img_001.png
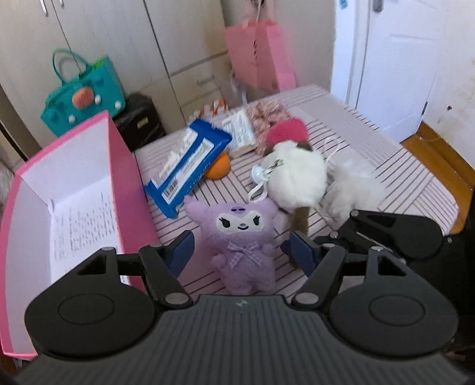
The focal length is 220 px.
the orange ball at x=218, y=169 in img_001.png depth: 28.8 cm
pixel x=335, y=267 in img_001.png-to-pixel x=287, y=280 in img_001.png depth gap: 13.7 cm
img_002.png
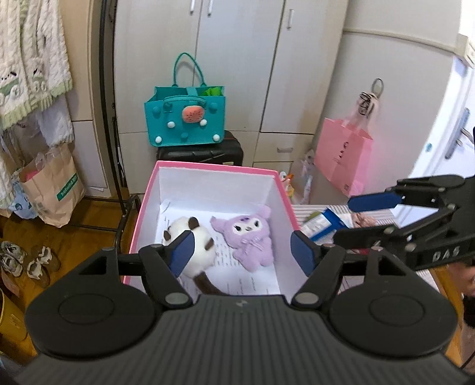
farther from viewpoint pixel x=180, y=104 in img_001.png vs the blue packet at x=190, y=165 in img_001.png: pixel x=180, y=104 in img_001.png
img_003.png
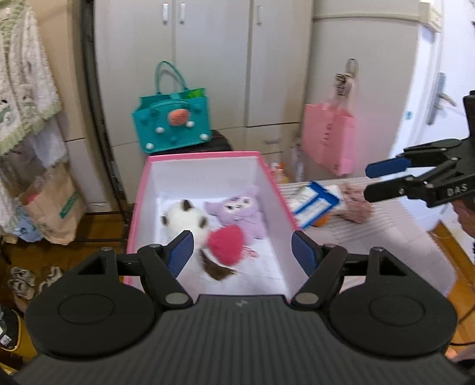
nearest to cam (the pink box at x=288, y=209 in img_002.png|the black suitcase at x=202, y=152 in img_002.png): the pink box
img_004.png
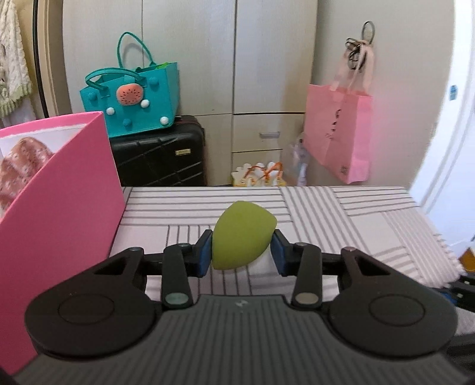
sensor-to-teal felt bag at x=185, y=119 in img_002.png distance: 75.1 cm
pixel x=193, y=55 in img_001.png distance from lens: 93.0 cm
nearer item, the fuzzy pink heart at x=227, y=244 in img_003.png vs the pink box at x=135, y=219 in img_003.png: the pink box
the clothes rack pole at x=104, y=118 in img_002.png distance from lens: 66.0 cm
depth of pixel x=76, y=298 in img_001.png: 4.9 cm
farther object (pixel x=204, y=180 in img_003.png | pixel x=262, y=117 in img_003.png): pixel x=262, y=117 in img_003.png
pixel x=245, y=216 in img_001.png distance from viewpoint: 22.5 cm
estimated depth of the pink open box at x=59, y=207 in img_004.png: 10.8 cm
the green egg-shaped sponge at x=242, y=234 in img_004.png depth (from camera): 13.8 cm
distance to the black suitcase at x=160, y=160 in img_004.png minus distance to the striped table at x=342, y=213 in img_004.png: 46.7 cm
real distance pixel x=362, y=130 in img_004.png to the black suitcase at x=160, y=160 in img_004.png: 63.1 cm
